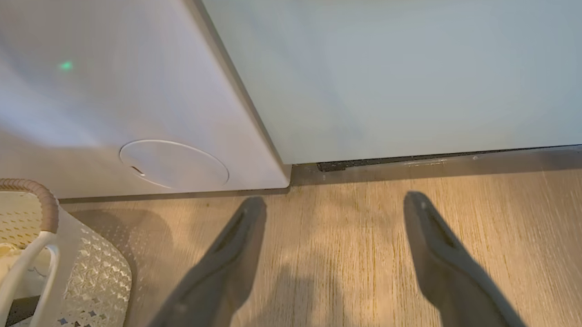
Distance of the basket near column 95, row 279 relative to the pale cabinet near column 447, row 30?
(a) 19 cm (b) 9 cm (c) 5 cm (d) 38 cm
d
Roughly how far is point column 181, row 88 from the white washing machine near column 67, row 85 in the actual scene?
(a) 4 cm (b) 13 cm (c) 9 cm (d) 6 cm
c
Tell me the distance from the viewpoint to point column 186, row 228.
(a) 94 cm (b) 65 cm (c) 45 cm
c
